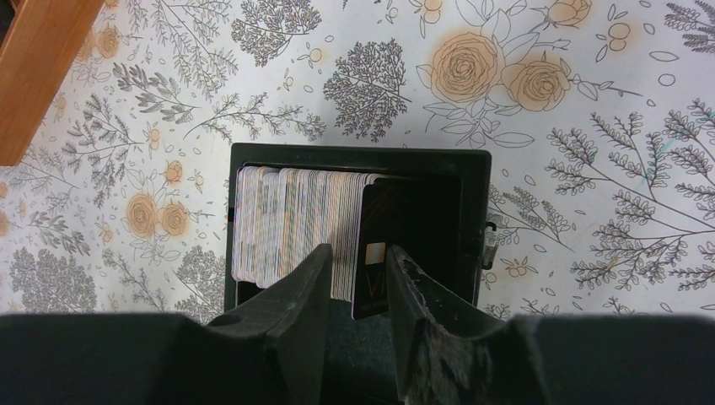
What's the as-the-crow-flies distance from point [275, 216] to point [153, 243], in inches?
I get 8.2 inches.
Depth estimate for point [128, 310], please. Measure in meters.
That's 0.330 meters.
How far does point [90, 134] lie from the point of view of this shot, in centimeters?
Estimated at 34.1 centimeters.
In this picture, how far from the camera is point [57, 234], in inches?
Its depth is about 14.5 inches.
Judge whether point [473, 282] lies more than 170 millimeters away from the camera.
nope
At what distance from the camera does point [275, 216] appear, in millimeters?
About 162 millimeters from the camera.
